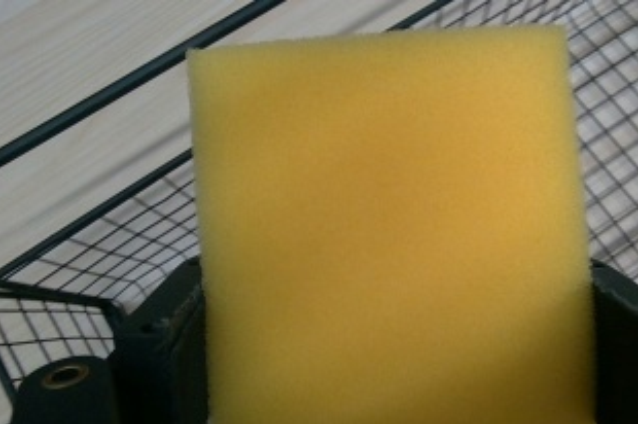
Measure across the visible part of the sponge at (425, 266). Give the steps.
True span ≈ 6.7 cm
Endpoints: (204, 281), (586, 256)
Apparent span = √((586 - 204)² + (281 - 256)²) = 383 px
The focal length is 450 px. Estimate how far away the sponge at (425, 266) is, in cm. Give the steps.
Depth = focal length × true span / apparent span = 450 × 6.7 / 383 = 7.9 cm
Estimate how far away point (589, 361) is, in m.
0.08
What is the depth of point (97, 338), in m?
0.21
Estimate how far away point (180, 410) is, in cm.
6.8
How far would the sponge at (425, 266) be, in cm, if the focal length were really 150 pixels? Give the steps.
Depth = focal length × true span / apparent span = 150 × 6.7 / 383 = 2.6 cm
